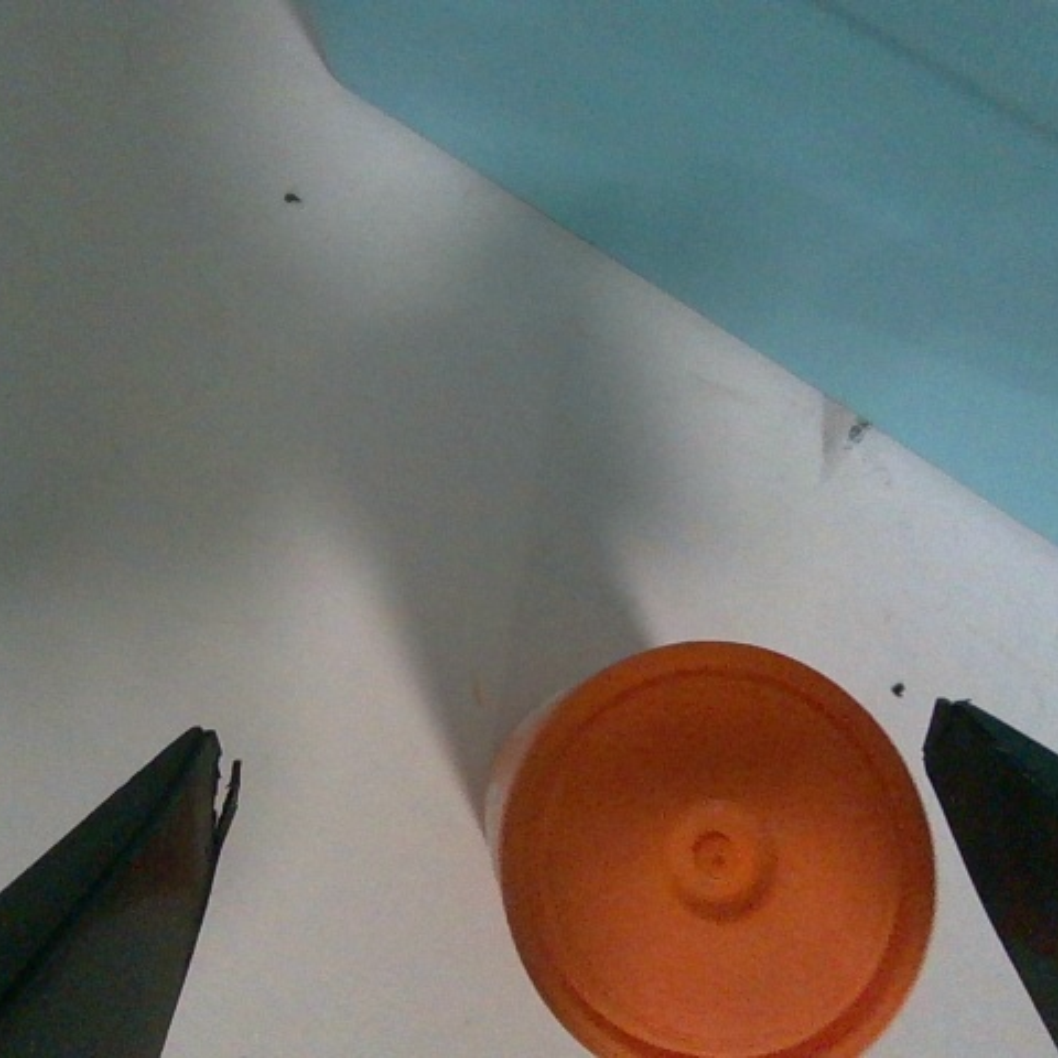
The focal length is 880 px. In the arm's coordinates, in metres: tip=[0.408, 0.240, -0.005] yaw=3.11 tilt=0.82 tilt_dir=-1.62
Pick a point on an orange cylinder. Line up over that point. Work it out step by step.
Orange cylinder: pixel (708, 849)
Spot straight below the gripper: (537, 736)
Gap right in the image ≈ 0.016 m
Gap up in the image ≈ -0.011 m
Image right, in the arm's axes = (cos(yaw), sin(yaw)) = (cos(3.11), sin(3.11)) = (-1.000, 0.032)
Image up, in the arm's axes = (-sin(yaw), cos(yaw)) = (-0.032, -1.000)
Move = gap right × image right + gap up × image up = 0.016 × (-1.000, 0.032) + (-0.011) × (-0.032, -1.000) = (-0.016, 0.012) m
Target = tip + move = (0.408, 0.240) + (-0.016, 0.012) = (0.392, 0.252) m
Distance to move = √((-0.016)² + 0.012²) = 0.02000 m
Lined up before moving (within 0.02 m)? 0.02000 ≥ 0.02, so no
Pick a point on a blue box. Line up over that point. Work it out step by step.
Blue box: pixel (821, 177)
Spot straight below the gripper: (537, 736)
Gap right in the image ≈ 0.042 m
Gap up in the image ≈ 0.081 m
Image right, in the arm's axes = (cos(yaw), sin(yaw)) = (cos(3.11), sin(3.11)) = (-1.000, 0.032)
Image up, in the arm's axes = (-sin(yaw), cos(yaw)) = (-0.032, -1.000)
Move = gap right × image right + gap up × image up = 0.042 × (-1.000, 0.032) + 0.081 × (-0.032, -1.000) = (-0.045, -0.080) m
Target = tip + move = (0.408, 0.240) + (-0.045, -0.080) = (0.363, 0.160) m
Distance to move = √((-0.045)² + (-0.080)²) = 0.092 m
Lined up before moving (within 0.02 m)? 0.092 ≥ 0.02, so no
